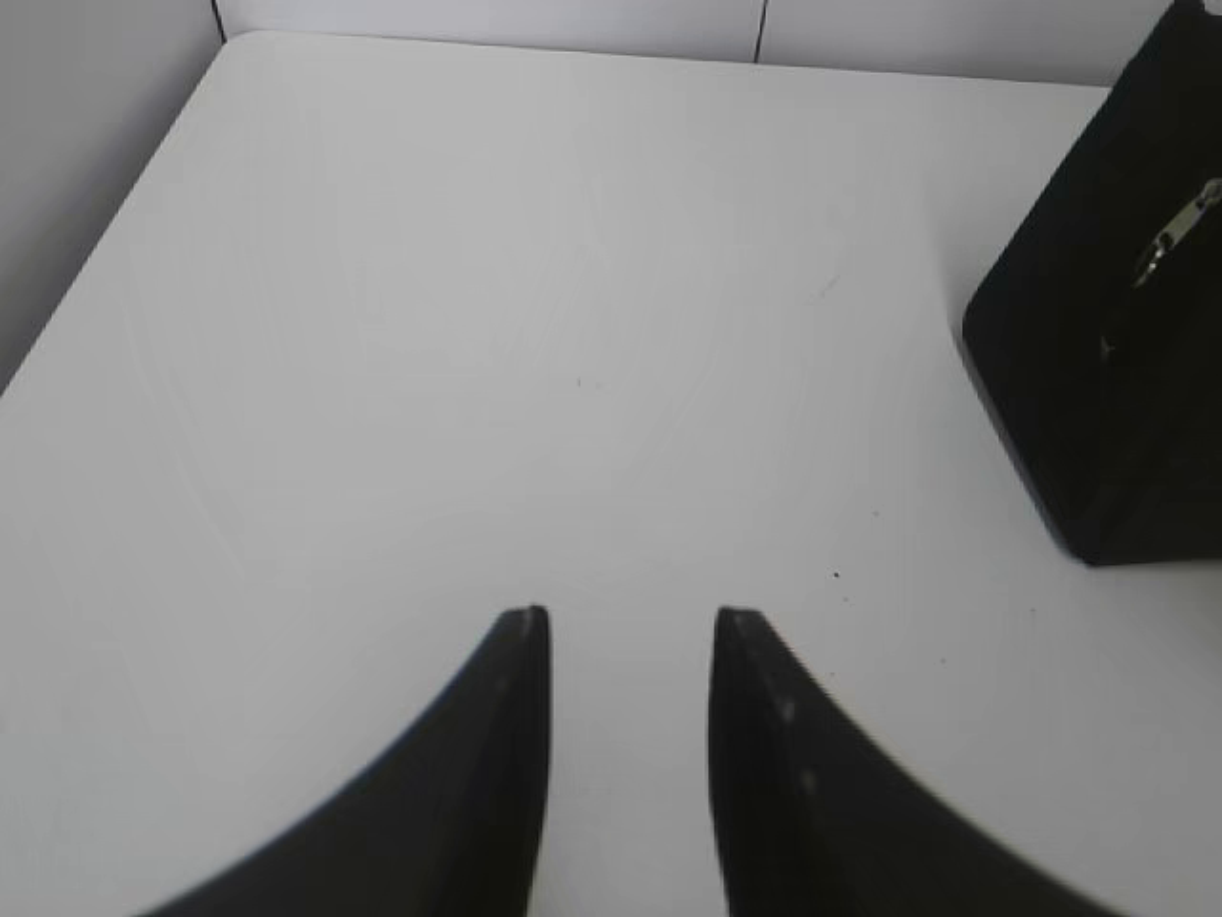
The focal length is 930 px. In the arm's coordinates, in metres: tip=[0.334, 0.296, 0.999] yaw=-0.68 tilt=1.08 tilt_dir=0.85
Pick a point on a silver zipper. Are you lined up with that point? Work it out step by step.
Silver zipper: pixel (1179, 234)
Where the gripper would land, going straight down: below the picture
Gap right in the picture ≈ 0.208 m
Gap up in the picture ≈ 0.229 m
Picture right, in the arm's axes = (cos(yaw), sin(yaw)) = (cos(-0.68), sin(-0.68)) = (0.778, -0.629)
Picture up, in the arm's axes = (-sin(yaw), cos(yaw)) = (0.629, 0.778)
Move = gap right × picture right + gap up × picture up = 0.208 × (0.778, -0.629) + 0.229 × (0.629, 0.778) = (0.306, 0.047) m
Goal = tip + move = (0.334, 0.296) + (0.306, 0.047) = (0.640, 0.343) m
Length of the move = √(0.306² + 0.047²) = 0.310 m
Lined up (within 0.02 m)? 0.310 ≥ 0.02, so no
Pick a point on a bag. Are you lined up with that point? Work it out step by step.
Bag: pixel (1117, 383)
Where the gripper would land, going straight down: below the picture
Gap right in the picture ≈ 0.210 m
Gap up in the picture ≈ 0.212 m
Picture right, in the arm's axes = (cos(yaw), sin(yaw)) = (cos(-0.68), sin(-0.68)) = (0.778, -0.629)
Picture up, in the arm's axes = (-sin(yaw), cos(yaw)) = (0.629, 0.778)
Move = gap right × picture right + gap up × picture up = 0.210 × (0.778, -0.629) + 0.212 × (0.629, 0.778) = (0.297, 0.033) m
Goal = tip + move = (0.334, 0.296) + (0.297, 0.033) = (0.631, 0.329) m
Length of the move = √(0.297² + 0.033²) = 0.299 m
Lined up (within 0.02 m)? 0.299 ≥ 0.02, so no
